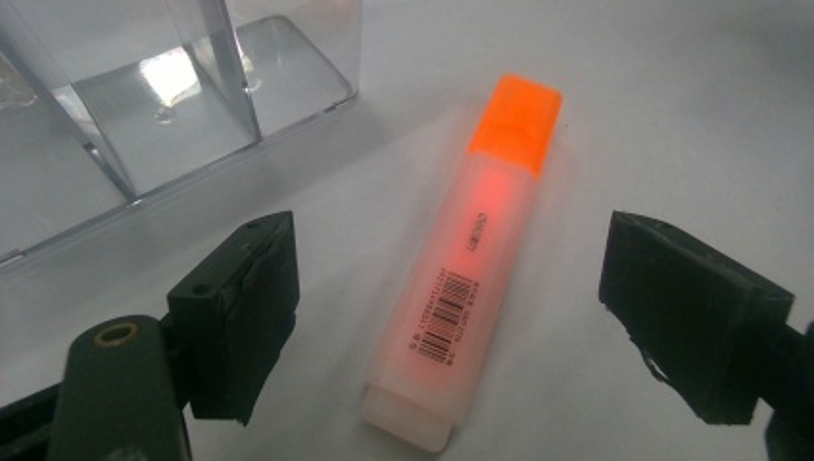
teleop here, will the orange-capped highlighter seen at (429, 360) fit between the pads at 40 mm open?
Yes.
